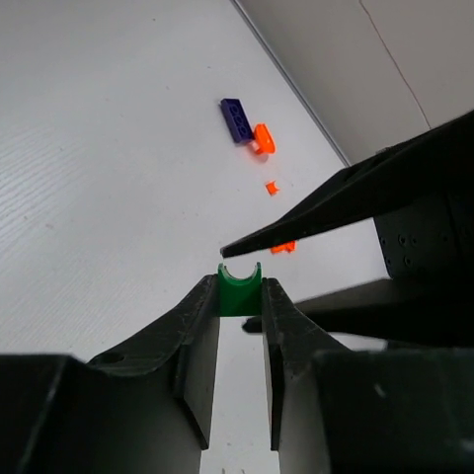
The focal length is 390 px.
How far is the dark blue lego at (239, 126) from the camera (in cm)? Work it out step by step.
Real size: about 6.6 cm
Opposite edges: (228, 99), (245, 142)
Apparent size = sqrt((245 - 228)^2 + (142 - 99)^2) = 46 px
Depth = focal length * real size / apparent size = 390 * 6.6 / 46 = 56.0 cm
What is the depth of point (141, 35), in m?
0.47
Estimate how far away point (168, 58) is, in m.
0.49
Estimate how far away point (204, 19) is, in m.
0.57
